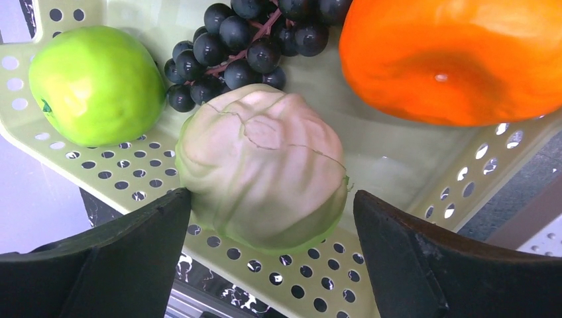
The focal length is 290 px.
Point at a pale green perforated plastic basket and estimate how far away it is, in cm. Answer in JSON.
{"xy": [391, 159], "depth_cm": 17.8}
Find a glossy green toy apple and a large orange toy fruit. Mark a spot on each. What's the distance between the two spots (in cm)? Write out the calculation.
Glossy green toy apple: at (96, 83), depth ≈ 16.6 cm
Large orange toy fruit: at (450, 59), depth ≈ 9.6 cm
Difference across the image ≈ 16.5 cm
Depth difference = 16.6 - 9.6 = 7.0 cm
Straight-line distance = sqrt(difference across the image^2 + depth difference^2) = sqrt(16.5^2 + 7.0^2) = 17.9 cm
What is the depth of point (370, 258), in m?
0.122
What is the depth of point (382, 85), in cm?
11.6
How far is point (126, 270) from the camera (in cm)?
8.6
